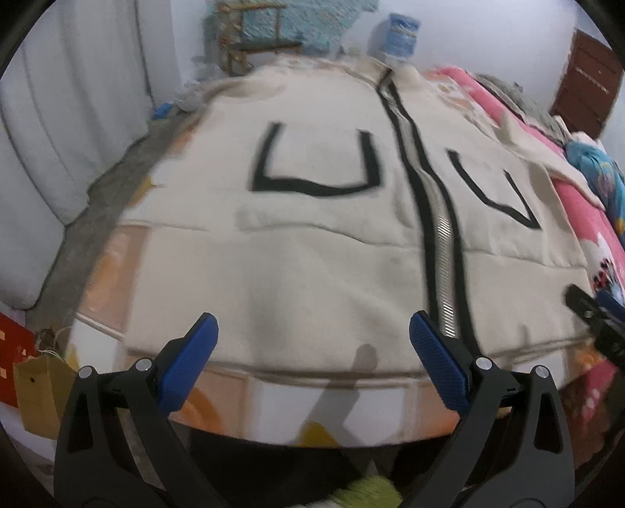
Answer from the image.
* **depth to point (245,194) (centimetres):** 20.6
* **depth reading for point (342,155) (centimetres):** 24.6
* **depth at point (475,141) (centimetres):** 33.1
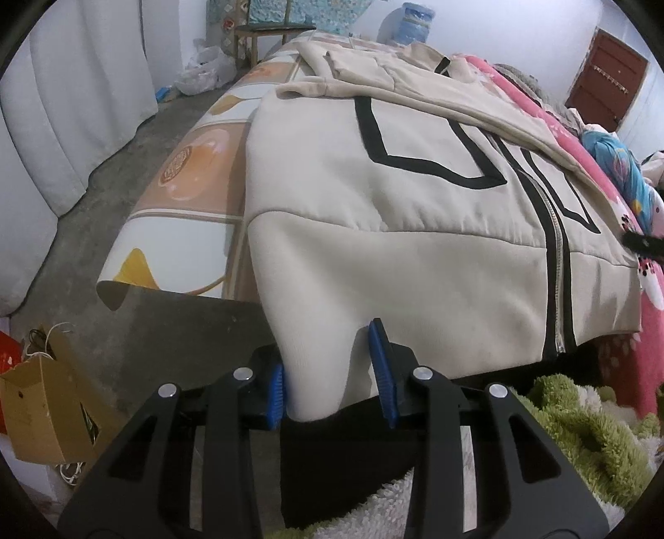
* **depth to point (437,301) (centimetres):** 12.7
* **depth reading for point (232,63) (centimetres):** 121.9
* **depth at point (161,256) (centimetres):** 11.8
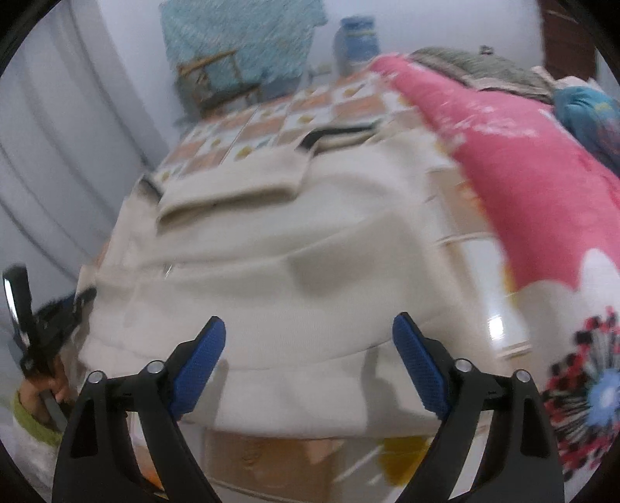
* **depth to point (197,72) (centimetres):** 140.7
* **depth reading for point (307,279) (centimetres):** 19.3
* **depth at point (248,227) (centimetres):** 23.1
